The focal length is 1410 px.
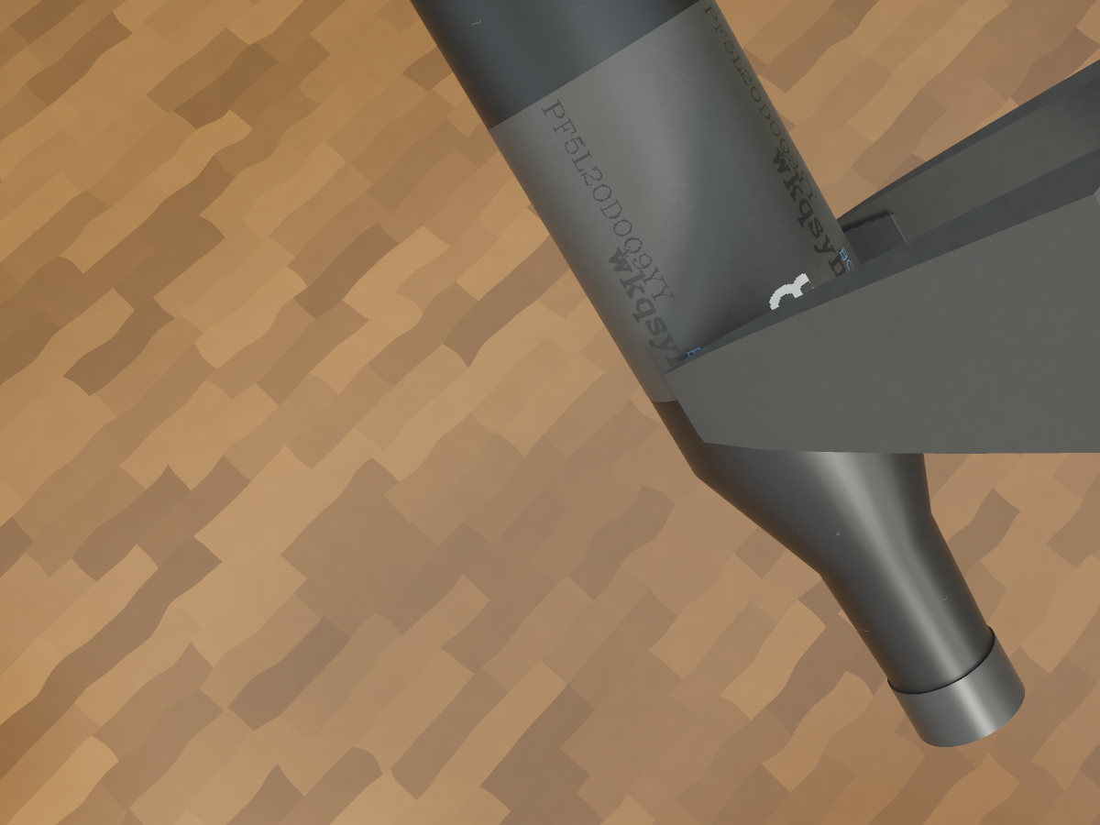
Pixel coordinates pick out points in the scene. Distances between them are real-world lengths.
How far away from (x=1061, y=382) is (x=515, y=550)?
1.256m

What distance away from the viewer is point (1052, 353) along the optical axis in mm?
233

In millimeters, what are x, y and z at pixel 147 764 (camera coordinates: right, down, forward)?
(-399, 349, 1399)

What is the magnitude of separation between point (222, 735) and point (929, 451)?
1.250 metres

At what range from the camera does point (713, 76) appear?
0.307 m

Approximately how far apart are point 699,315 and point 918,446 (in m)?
0.064

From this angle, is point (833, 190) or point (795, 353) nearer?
point (795, 353)

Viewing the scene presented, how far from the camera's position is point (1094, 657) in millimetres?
1444

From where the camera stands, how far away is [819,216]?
12.65 inches

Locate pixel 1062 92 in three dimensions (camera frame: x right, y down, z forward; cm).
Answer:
(11.0, -6.9, 30.4)

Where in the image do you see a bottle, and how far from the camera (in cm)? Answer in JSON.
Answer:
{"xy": [701, 260], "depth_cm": 31.0}

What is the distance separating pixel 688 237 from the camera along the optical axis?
0.309 m

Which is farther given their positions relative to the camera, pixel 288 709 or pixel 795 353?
pixel 288 709

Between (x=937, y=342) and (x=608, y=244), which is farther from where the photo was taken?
(x=608, y=244)

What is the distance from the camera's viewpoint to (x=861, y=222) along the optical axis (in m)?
0.347

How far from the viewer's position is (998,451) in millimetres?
255

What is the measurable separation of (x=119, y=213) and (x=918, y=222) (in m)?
1.406

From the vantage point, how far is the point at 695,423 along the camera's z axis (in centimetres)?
32.1
